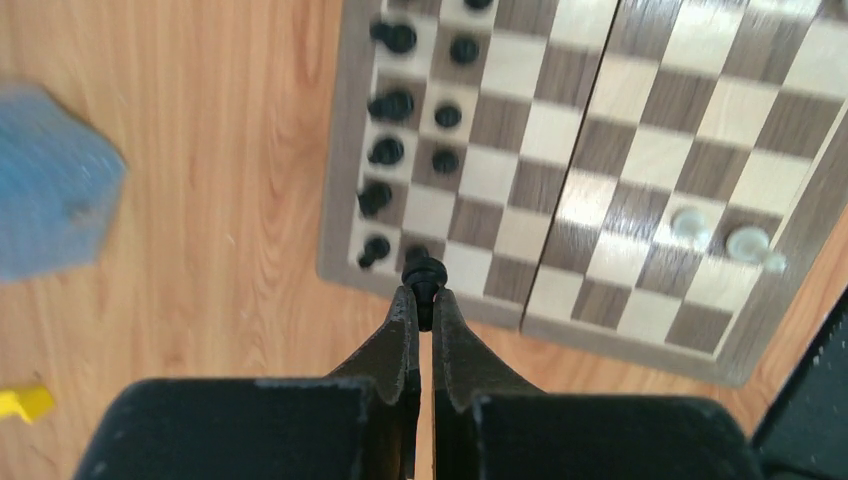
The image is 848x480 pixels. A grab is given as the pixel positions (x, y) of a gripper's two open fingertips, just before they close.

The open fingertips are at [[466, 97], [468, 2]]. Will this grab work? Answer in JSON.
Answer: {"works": true}

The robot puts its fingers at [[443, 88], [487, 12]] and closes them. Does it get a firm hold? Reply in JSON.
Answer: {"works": true}

